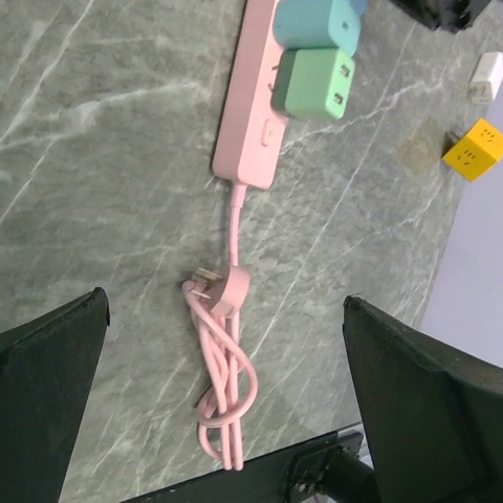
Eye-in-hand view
Should the robot move its gripper left or right to get away from the green plug at pixel [315, 85]?
left
Say left or right: where is the gripper relative to the blue plug at pixel [318, 19] in the picture?
left
